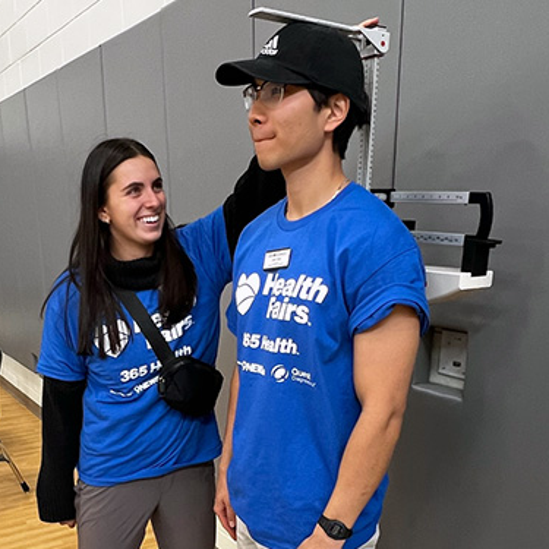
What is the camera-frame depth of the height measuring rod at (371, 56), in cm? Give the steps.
Edges: (252, 9), (369, 189)
True size parallel to the image plane ~ 41.8 cm
Apparent size = sqrt((369 - 252)**2 + (189 - 9)**2) = 215 px
Focal length ~ 490 px
Depth = focal length * true size / apparent size = 490 * 41.8 / 215 = 95.3 cm
